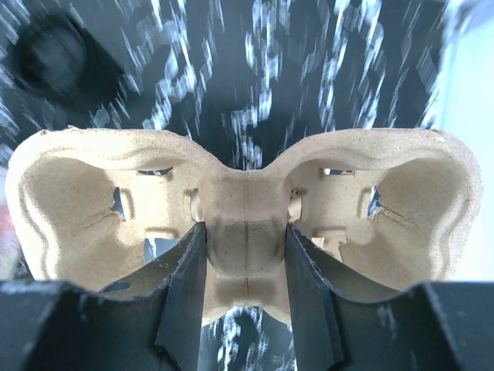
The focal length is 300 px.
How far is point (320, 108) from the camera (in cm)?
43.2
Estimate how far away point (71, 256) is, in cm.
14.8
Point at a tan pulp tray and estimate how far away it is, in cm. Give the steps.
Pixel: (64, 177)
Edge pixels: (14, 225), (470, 226)
Size in the image = √((470 − 14)² + (226 − 225)²) = 456 px
Actual size ≈ 20.5 cm
Depth = focal length × actual size ÷ size in the image = 300 × 20.5 ÷ 456 = 13.5 cm
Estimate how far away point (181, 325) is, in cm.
8.1
